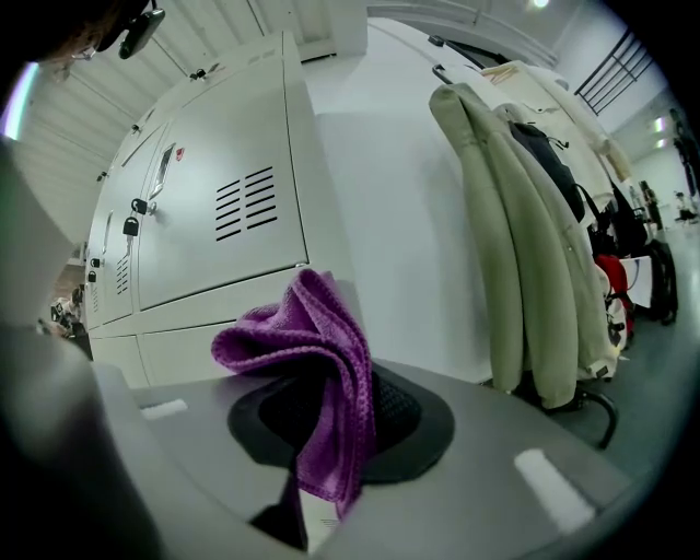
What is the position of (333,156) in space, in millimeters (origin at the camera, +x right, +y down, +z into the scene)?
(-66, -531, 634)

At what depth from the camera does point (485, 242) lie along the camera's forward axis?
354mm

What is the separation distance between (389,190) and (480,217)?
1.135 feet

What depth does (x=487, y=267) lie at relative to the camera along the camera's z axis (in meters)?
0.356

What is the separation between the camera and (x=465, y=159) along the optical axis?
0.357 metres

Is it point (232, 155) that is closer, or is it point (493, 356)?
point (232, 155)

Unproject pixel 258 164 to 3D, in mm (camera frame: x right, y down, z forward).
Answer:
(-88, -111, 133)

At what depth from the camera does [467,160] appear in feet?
1.151

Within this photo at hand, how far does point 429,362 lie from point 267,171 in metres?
0.662

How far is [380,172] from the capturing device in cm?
59.7

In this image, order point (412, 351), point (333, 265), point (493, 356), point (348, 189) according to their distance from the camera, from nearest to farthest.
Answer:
1. point (333, 265)
2. point (493, 356)
3. point (412, 351)
4. point (348, 189)

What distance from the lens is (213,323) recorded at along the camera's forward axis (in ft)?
0.406

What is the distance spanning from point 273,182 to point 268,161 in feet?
0.095

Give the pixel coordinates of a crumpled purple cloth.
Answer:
[348,396]

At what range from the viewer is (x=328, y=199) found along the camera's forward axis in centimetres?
12.5

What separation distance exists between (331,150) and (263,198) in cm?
71.8

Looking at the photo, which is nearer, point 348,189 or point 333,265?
point 333,265

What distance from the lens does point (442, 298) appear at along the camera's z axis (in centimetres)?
53.0
